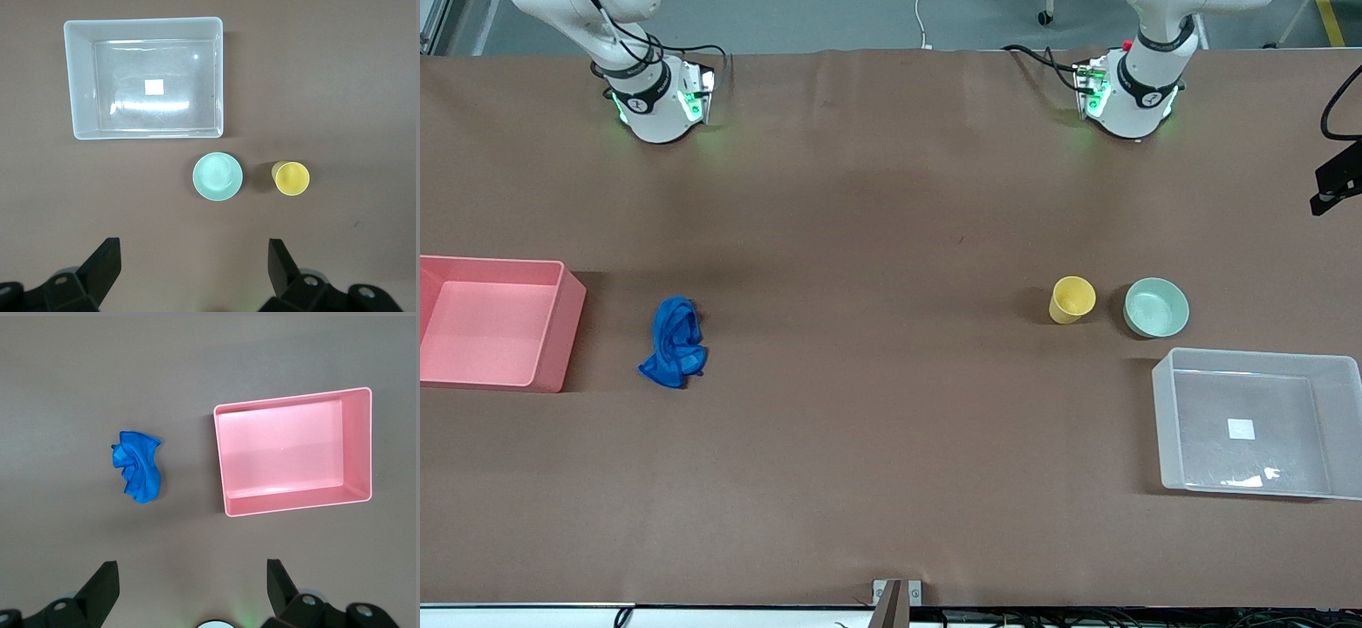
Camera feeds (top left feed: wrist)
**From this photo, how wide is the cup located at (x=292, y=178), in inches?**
Somewhere near 3.3 inches.

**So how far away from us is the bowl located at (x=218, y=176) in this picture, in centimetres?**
Maybe 64.7 centimetres.

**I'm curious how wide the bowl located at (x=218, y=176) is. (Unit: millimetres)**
Just about 127 millimetres.

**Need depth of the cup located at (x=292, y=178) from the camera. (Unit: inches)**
Looks like 24.3 inches.

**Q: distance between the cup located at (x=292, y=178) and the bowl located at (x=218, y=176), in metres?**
About 0.183 metres.

